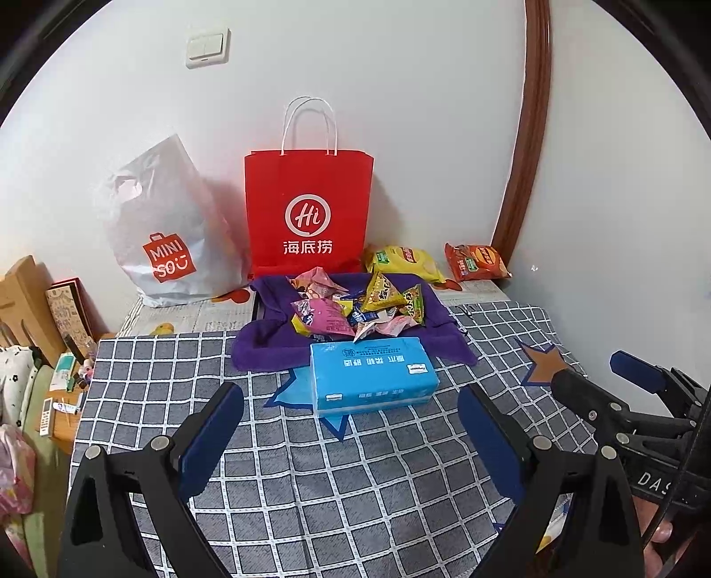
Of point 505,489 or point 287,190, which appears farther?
point 287,190

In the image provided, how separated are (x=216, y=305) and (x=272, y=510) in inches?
15.28

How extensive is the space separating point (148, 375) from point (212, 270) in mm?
227

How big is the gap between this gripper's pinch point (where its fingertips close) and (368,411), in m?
0.230

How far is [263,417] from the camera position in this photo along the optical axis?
0.318m

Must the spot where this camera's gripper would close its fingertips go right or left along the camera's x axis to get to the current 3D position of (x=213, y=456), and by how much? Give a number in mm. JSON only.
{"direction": "left", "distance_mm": 47}

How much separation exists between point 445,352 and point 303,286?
0.269 metres

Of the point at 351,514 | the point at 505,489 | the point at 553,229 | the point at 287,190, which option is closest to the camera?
the point at 505,489

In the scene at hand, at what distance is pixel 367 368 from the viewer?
12.90 inches

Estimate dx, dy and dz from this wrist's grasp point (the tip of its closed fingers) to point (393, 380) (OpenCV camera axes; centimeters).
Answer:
(5.2, 5.2, 18.9)

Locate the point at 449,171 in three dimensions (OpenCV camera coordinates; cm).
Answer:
(24.8, -34.3, 59.1)

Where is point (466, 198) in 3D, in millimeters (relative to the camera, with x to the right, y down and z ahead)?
(311, -295, 647)

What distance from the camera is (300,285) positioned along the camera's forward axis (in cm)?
47.6

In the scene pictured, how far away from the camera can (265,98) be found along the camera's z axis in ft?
1.315

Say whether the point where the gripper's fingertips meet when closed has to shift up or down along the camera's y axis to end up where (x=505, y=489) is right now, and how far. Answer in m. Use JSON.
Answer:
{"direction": "down", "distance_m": 0.021}

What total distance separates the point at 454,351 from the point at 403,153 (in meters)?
0.442

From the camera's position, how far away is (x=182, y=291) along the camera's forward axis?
0.461m

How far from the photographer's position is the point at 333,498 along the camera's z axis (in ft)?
0.790

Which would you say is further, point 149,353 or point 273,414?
point 149,353

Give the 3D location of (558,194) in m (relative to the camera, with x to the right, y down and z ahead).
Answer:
(0.536, -0.295, 0.505)

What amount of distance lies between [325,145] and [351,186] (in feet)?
0.455

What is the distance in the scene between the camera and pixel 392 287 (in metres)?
0.457

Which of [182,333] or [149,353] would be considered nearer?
[149,353]

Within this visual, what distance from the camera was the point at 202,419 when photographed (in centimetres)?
7.8

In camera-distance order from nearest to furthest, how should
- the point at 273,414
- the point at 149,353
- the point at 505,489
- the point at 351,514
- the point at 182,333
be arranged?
the point at 505,489 → the point at 351,514 → the point at 273,414 → the point at 149,353 → the point at 182,333

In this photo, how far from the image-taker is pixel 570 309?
52.5 centimetres
